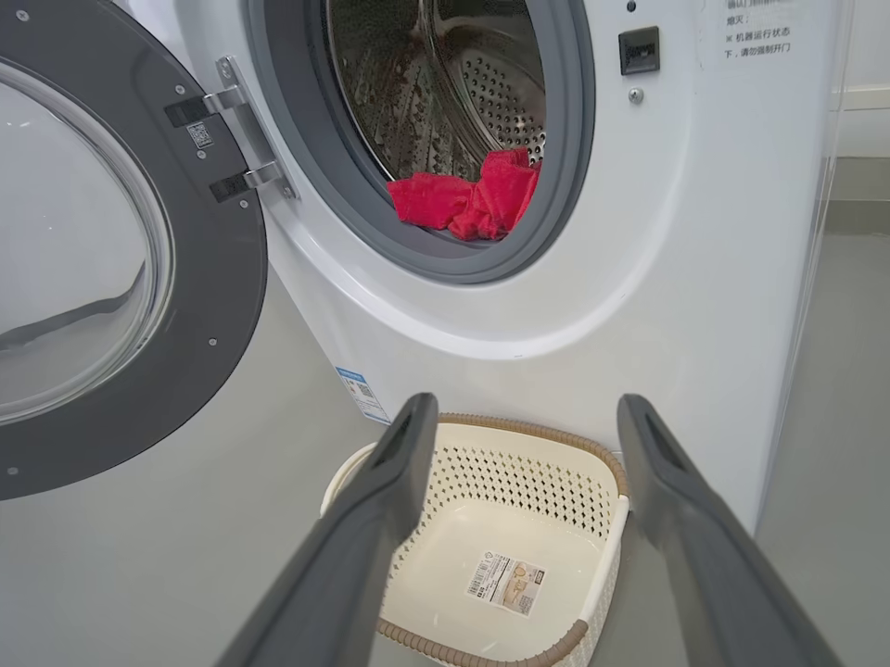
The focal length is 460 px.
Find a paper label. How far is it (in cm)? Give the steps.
Pixel: (506, 580)
Opposite edges: (476, 571), (537, 594)
Span in pixels = √((537 - 476)² + (594 - 571)²) = 65 px
True span ≈ 8.1 cm
Depth = focal length × true span / span in pixels = 460 × 8.1 / 65 = 57.3 cm
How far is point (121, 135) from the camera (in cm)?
39.4
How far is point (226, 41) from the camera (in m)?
0.423
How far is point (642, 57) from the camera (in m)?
0.260
